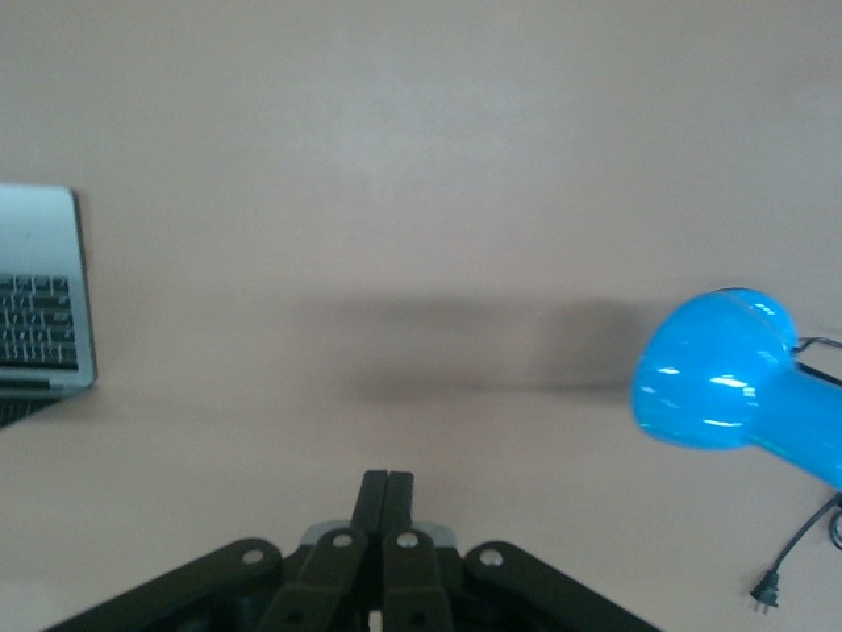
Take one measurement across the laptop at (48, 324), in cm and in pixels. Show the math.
Physical size ≈ 23.1 cm
Opposite edges: (48, 187), (48, 404)
Size in the image = 404 - 187 = 217 px
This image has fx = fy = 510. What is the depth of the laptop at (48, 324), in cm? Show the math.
Depth = focal length × physical size / size in the image = 510 × 23.1 / 217 = 54.3 cm
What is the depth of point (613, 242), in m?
0.532
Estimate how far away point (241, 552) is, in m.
0.109
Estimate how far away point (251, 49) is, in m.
0.488
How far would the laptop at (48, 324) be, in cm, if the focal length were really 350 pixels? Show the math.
Depth = focal length × physical size / size in the image = 350 × 23.1 / 217 = 37.3 cm
